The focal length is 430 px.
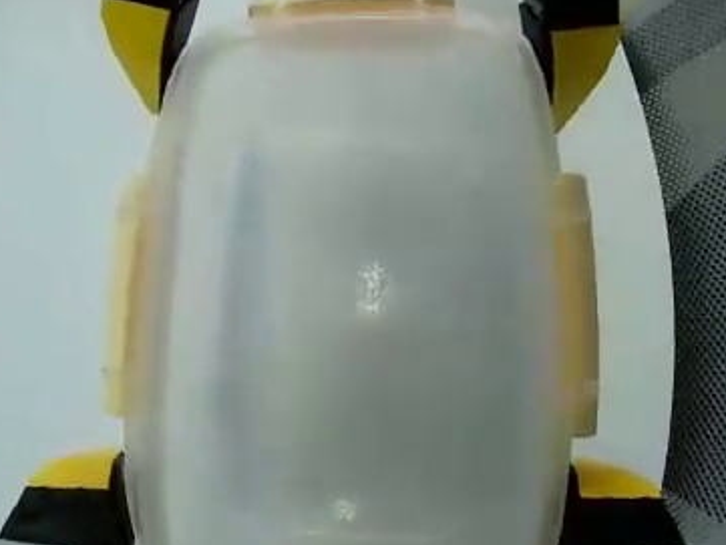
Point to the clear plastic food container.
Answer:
(352,310)

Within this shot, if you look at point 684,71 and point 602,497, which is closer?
point 602,497

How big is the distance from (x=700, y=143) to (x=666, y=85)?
0.134ft

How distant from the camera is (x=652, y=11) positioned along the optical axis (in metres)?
0.164

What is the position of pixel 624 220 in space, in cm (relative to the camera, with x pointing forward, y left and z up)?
(16.4, -11.7, 2.3)

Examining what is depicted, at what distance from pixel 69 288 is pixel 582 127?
0.847ft

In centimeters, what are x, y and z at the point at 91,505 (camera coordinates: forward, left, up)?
(6.6, 5.7, -5.0)

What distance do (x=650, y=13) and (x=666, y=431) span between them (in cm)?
22.0

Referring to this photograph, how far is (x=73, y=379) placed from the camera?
0.537 ft

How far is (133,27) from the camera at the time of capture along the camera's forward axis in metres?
0.084

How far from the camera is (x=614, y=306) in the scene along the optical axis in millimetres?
157

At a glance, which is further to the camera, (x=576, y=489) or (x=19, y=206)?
(x=19, y=206)

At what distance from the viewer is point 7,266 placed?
0.583ft

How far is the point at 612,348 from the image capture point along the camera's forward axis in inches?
6.07

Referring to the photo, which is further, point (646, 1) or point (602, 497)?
point (646, 1)

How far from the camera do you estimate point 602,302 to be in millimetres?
158

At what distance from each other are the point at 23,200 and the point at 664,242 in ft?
1.105

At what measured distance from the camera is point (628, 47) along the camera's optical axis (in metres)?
0.191
